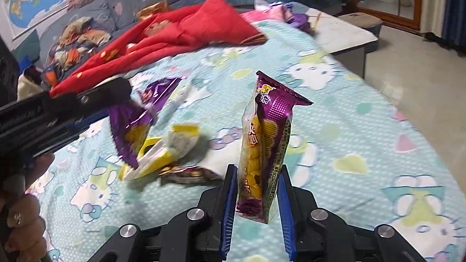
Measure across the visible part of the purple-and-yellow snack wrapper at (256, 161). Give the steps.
Actual span: about 7.3 cm
Edge pixels: (238, 211), (285, 86)
Span in pixels = sqrt((285 - 238)^2 + (211 - 86)^2) = 134 px
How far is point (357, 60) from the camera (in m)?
0.799
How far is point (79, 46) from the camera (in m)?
1.422
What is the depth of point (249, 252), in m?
0.159
